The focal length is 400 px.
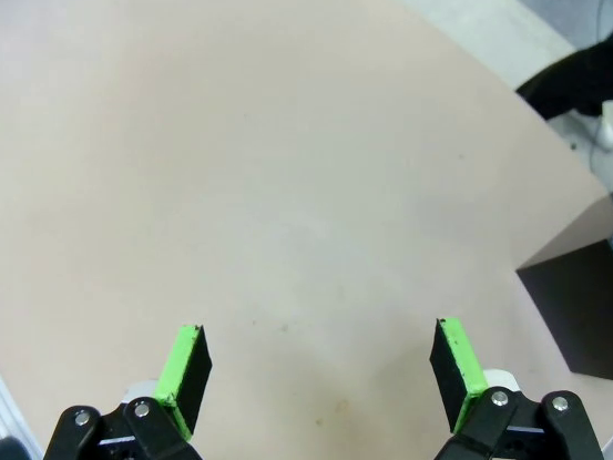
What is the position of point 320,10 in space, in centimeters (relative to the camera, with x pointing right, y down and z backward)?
(1.6, -22.8, -37.7)

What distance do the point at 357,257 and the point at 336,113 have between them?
0.130 meters

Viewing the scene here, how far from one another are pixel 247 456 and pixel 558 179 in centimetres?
36.4

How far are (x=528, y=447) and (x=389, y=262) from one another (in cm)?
23.9

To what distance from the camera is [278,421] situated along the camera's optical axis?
30.1 cm

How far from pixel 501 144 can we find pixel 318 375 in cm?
25.5

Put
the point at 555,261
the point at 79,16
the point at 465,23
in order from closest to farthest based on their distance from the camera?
1. the point at 555,261
2. the point at 79,16
3. the point at 465,23

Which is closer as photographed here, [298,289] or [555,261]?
[555,261]

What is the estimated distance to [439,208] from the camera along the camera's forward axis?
1.064 ft

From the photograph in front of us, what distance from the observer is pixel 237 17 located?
38.7cm

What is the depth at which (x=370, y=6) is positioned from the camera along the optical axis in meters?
0.373

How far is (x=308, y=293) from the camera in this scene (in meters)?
0.321

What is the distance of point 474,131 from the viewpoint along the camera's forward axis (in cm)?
33.5

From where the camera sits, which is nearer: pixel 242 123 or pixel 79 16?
pixel 242 123

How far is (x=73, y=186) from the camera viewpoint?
0.365m

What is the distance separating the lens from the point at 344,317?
0.314 meters

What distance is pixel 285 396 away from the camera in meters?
0.306

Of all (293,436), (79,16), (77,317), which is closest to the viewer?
(293,436)

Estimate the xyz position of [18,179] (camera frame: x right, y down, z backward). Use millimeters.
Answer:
(-329, -58, -376)

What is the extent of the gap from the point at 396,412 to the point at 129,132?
0.356 meters

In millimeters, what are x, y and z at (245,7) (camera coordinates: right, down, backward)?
(-65, -242, -389)

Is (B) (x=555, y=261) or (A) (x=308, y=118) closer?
(B) (x=555, y=261)

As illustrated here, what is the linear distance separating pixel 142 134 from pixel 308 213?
0.605 ft
